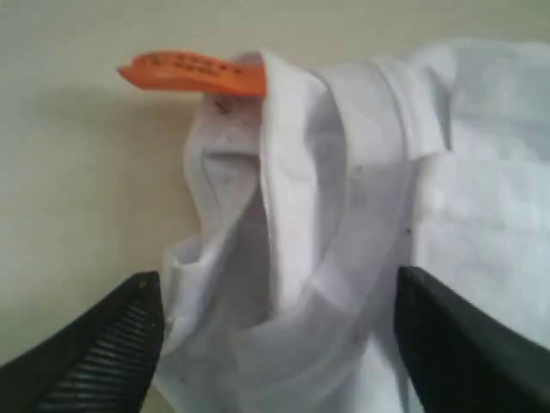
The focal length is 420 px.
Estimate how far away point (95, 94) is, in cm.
17.1
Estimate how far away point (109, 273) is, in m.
0.156
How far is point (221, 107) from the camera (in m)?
0.152
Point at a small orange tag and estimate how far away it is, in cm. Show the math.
Position in the image: (243, 77)
Edges: (191, 90), (193, 52)
Span in the image = sqrt((193 - 191)^2 + (90 - 52)^2) = 38 px
Real span: about 1.3 cm
Depth = focal length * real span / span in the image = 420 * 1.3 / 38 = 14.4 cm
